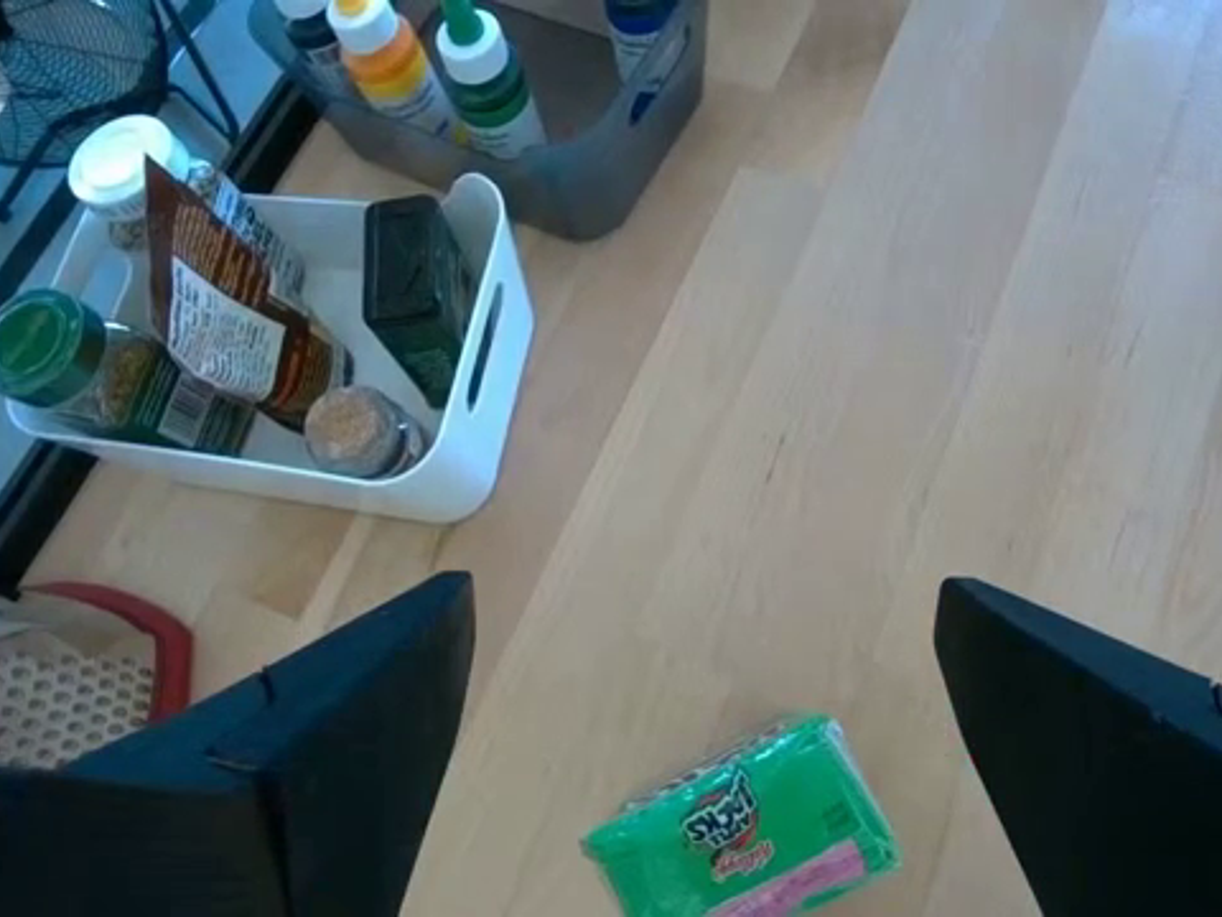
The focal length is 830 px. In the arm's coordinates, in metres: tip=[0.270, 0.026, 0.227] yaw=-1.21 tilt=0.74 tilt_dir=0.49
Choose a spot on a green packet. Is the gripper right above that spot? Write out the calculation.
Green packet: at (744, 821)
Where the gripper would land: (721, 738)
Gap right in the image ≈ 0.007 m
Gap up in the image ≈ -0.029 m
Image right, in the arm's axes = (cos(yaw), sin(yaw)) = (cos(-1.21), sin(-1.21)) = (0.353, -0.936)
Image up, in the arm's axes = (-sin(yaw), cos(yaw)) = (0.936, 0.353)
Move = gap right × image right + gap up × image up = 0.007 × (0.353, -0.936) + (-0.029) × (0.936, 0.353) = (-0.025, -0.017) m
Target = tip + move = (0.270, 0.026) + (-0.025, -0.017) = (0.245, 0.009) m
Length of the move = √((-0.025)² + (-0.017)²) = 0.030 m
Lined up (within 0.02 m)? 0.030 ≥ 0.02, so no
